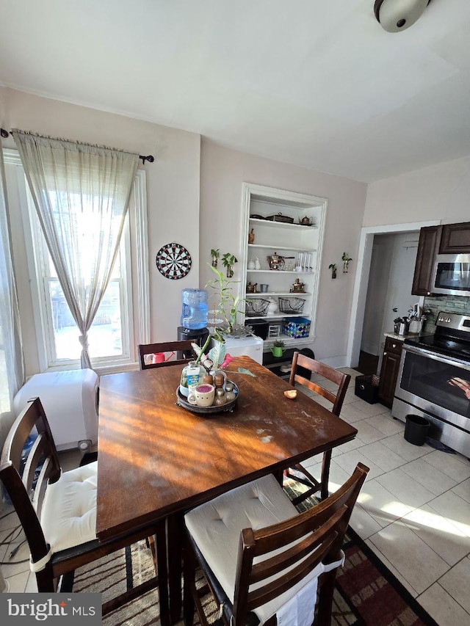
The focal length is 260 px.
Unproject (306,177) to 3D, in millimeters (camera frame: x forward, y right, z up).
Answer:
(3412, 926, 1757)

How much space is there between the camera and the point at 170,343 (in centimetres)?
201

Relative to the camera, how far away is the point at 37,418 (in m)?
1.22

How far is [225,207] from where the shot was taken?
2.99 metres

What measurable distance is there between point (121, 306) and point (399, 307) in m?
4.11

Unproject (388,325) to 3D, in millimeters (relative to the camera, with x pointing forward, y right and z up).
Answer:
(4492, 2620, -213)

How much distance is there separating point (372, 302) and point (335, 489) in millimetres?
3630

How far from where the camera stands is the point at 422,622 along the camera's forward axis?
120 cm

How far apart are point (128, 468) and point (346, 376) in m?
1.19

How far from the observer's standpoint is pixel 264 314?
11.6 ft

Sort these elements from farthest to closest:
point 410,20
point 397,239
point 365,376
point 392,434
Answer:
1. point 397,239
2. point 365,376
3. point 392,434
4. point 410,20

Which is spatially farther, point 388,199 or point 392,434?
point 388,199

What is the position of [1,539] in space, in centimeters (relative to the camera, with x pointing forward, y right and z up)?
(151, -134, -129)

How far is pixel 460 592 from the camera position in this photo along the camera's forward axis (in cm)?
134

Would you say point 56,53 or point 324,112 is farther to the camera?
point 324,112

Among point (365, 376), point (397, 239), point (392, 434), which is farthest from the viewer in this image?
point (397, 239)

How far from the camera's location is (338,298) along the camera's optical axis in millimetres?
4043

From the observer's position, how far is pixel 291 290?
384 cm

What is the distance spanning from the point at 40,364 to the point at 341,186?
4.11 m

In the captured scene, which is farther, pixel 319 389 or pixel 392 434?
pixel 392 434

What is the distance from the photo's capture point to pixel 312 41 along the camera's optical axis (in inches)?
56.9

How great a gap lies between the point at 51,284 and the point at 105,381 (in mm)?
1264

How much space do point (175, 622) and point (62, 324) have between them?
219 cm
